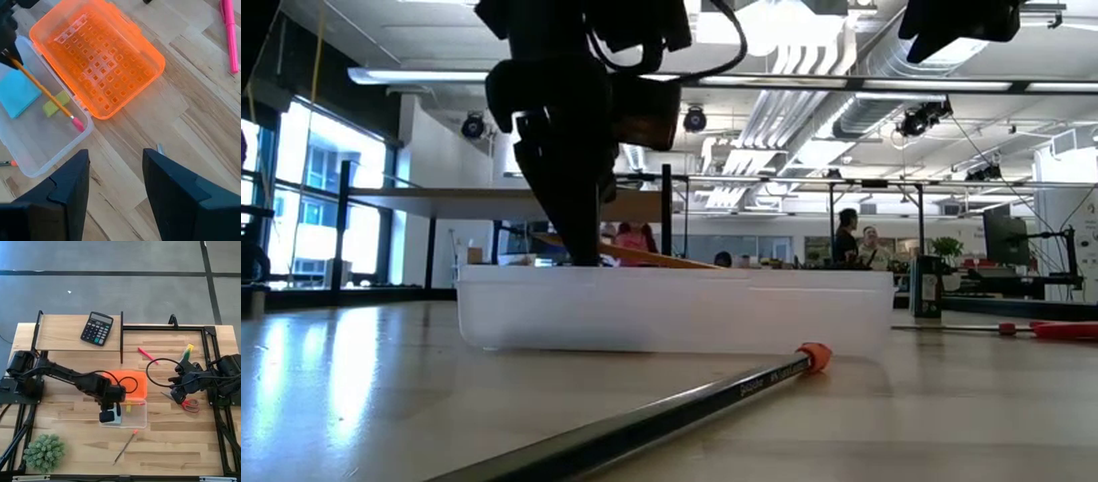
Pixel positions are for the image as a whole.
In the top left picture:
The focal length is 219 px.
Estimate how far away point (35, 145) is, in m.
0.365
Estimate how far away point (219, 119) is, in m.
0.311
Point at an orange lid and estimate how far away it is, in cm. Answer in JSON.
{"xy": [98, 56], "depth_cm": 37.3}
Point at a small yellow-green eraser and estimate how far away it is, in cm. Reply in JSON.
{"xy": [53, 107], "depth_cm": 37.0}
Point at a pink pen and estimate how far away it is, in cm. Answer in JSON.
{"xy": [229, 33], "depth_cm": 32.6}
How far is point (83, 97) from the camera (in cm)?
36.3
